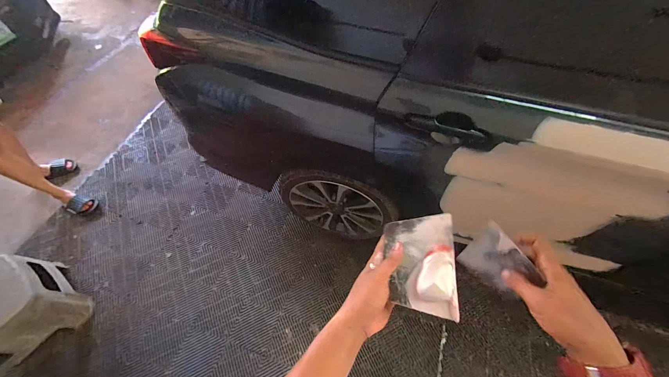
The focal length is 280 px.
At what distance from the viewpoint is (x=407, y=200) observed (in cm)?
120.4

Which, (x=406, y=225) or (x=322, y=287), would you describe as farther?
(x=322, y=287)

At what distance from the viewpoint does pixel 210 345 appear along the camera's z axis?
4.557 feet

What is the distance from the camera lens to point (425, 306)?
38.5 centimetres

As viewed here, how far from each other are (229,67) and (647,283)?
6.560ft

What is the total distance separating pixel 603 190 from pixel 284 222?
143.6 centimetres

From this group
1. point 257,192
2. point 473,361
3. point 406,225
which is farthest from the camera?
point 257,192

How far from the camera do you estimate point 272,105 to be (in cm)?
130.6

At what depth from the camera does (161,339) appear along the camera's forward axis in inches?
55.88

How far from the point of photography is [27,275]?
132.6 cm

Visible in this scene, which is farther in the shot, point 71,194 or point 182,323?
point 71,194

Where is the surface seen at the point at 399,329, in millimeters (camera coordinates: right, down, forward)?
(322, 699, 1402)

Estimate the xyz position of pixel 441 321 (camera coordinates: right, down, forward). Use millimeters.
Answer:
(540, 669, 1418)

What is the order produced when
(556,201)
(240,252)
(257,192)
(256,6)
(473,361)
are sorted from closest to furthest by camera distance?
(556,201) < (256,6) < (473,361) < (240,252) < (257,192)

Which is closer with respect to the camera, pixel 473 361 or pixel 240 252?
pixel 473 361

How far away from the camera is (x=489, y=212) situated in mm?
1170

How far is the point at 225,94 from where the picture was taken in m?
1.29

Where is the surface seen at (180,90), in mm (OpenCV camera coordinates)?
(-689, -437, 1262)

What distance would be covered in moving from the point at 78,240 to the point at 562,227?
8.163ft

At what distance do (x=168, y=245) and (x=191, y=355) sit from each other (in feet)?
2.08

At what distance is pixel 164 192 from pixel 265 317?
1.09 m

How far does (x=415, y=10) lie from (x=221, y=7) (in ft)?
2.67

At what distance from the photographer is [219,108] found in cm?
133.4
